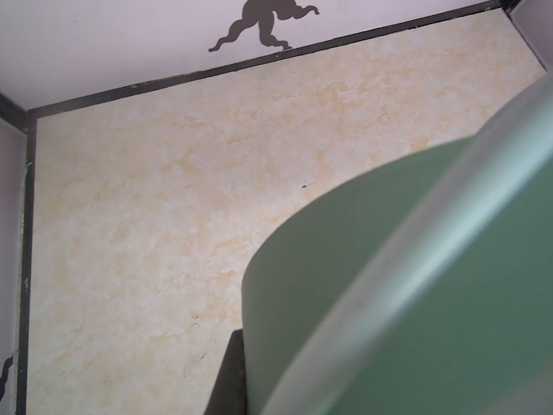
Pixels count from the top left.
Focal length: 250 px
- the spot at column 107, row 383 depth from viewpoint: 0.392 m
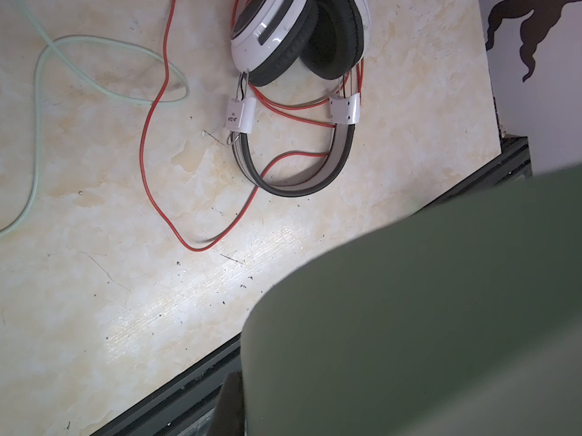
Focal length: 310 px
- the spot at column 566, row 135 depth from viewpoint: 0.627 m
